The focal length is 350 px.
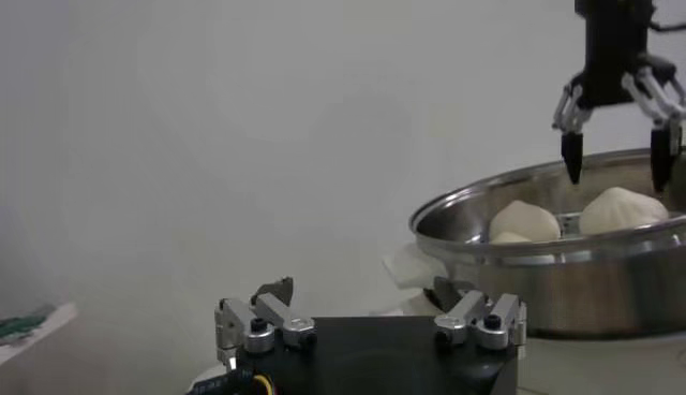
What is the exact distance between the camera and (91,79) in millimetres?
571

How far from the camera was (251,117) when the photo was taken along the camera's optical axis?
1.972 ft

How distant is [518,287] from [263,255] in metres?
0.48

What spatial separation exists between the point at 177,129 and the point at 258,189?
6.63 inches

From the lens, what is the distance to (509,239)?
39.3 cm

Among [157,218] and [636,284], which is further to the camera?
[157,218]

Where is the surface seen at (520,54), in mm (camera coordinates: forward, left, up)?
(621, -309, 260)

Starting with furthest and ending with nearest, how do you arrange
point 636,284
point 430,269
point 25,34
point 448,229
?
point 25,34, point 448,229, point 430,269, point 636,284

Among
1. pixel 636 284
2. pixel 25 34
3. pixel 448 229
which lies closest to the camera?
pixel 636 284

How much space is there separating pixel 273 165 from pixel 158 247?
25.1cm

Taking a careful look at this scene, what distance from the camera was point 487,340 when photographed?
5.85 inches

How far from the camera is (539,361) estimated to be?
261 mm

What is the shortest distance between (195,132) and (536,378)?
578 mm

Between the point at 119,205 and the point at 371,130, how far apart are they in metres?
0.46

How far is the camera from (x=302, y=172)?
2.041 feet

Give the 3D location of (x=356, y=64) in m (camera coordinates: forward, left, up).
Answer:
(0.603, -0.017, 0.232)

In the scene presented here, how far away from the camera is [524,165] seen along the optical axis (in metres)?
0.65

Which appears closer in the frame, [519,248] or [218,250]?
[519,248]

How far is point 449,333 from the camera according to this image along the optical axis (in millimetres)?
154

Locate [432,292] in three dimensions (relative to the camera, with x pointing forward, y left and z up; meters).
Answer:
(0.345, -0.084, -0.090)

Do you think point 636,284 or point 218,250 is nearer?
point 636,284

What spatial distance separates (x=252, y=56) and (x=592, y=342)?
1.918ft

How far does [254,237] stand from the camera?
63.2 centimetres
